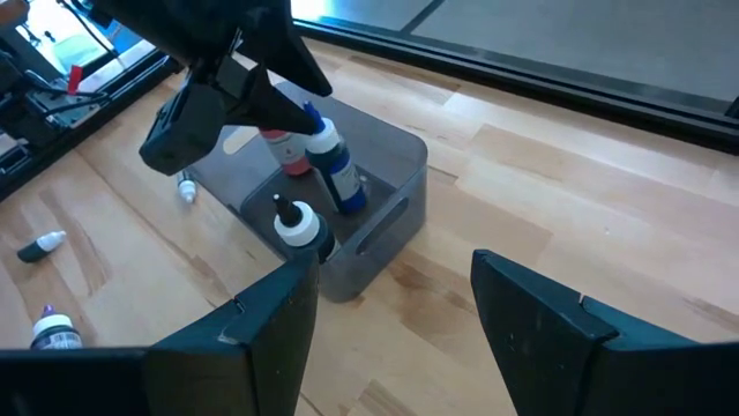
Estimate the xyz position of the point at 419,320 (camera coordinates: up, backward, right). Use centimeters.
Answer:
(-8.8, -29.0, 4.0)

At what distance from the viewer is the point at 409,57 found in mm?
477

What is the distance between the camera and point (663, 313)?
0.253 meters

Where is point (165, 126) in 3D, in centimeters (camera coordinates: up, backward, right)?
(4.0, -18.7, -10.1)

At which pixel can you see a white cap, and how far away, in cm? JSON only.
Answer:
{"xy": [298, 225], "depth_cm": 24.5}

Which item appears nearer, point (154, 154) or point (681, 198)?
point (154, 154)

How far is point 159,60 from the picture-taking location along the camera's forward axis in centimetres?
61.7

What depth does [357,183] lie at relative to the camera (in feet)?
1.107

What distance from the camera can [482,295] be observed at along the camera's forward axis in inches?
3.96

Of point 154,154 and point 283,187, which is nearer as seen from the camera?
point 154,154

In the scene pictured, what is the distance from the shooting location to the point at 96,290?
15.14 inches

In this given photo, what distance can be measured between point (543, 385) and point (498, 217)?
265mm

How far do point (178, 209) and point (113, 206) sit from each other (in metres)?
0.100

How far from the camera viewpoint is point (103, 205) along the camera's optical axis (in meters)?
0.463

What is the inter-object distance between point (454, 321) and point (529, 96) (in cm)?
25.7

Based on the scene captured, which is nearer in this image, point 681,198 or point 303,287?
point 303,287

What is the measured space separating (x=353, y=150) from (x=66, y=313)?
0.334m

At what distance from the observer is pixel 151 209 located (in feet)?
1.434
